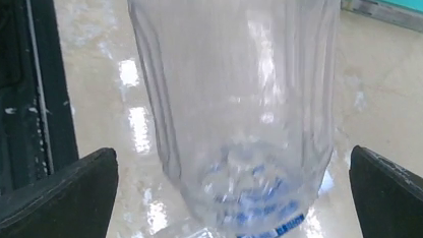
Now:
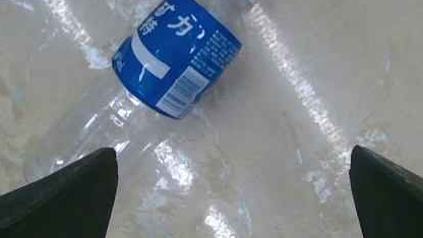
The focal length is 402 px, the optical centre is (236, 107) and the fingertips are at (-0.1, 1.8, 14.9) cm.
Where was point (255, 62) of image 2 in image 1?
[306, 233]
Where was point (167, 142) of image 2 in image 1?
out of view
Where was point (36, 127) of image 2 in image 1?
[151, 225]
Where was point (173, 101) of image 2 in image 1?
out of view
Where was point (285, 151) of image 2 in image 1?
out of view
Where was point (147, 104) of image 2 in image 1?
[237, 235]
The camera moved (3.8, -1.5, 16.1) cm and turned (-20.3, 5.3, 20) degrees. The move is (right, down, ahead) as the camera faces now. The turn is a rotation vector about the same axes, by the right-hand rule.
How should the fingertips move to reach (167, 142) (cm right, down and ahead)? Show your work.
In image 1: out of view, so can't triangulate
Depth ≈ 31.9 cm
Right of the camera = (x - centre x) × depth / focal length = (167 - 236) × 31.9 / 402 = -5.5 cm
Down from the camera = (y - centre y) × depth / focal length = (142 - 107) × 31.9 / 402 = 2.8 cm
From the fingertips = (right, down, depth) - fingertips = (-5.5, 2.8, 31.9) - (-0.1, 1.8, 14.9) = (-5.4, 1.0, 17.0) cm
Between the fingers? no
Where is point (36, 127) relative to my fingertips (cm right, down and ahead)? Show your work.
In image 1: (151, 225)
Lens distortion: small
With the camera's turn undone = (151, 225) rotated by (20.3, -5.3, -20) degrees = (137, 110)
Shift in x = 137 - 36 = 101 px
Pixels from centre = 137 - 236 = -99 px
Depth = (focal length × move right - pixels from centre × move ahead) / shift = (402 × 3.8 - (-99) × 16.1) / 101 = (1527.6 - (-1593.9)) / 101 = 3121.5 / 101 = 30.9 cm
Right of the camera ≈ -15.6 cm
Down from the camera ≈ 1.5 cm
From the fingertips = (right, down, depth) - fingertips = (-15.6, 1.5, 30.9) - (-0.1, 1.8, 14.9) = (-15.5, -0.3, 16.0) cm
Between the fingers? no
